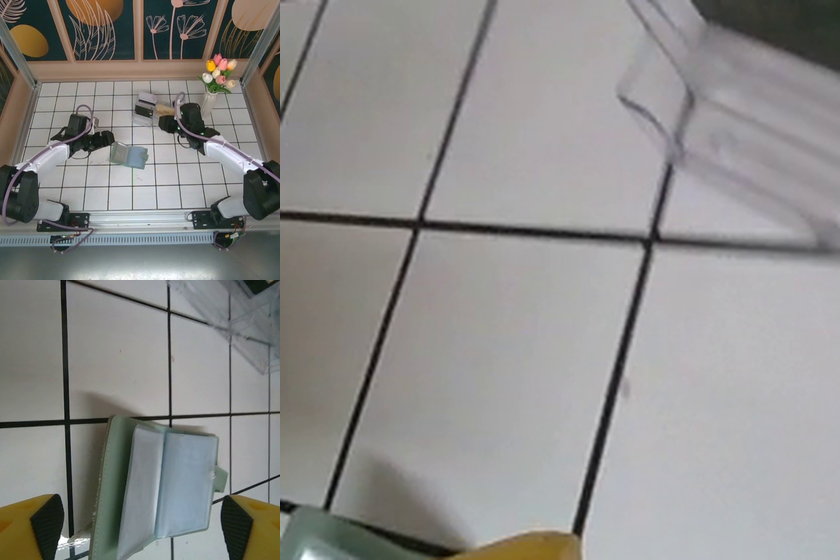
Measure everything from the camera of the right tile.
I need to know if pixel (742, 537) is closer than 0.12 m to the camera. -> No.
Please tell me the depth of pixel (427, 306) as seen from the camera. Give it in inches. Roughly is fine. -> 14 in.
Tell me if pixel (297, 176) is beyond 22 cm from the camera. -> Yes.
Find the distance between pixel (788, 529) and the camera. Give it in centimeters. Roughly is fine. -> 26 cm.
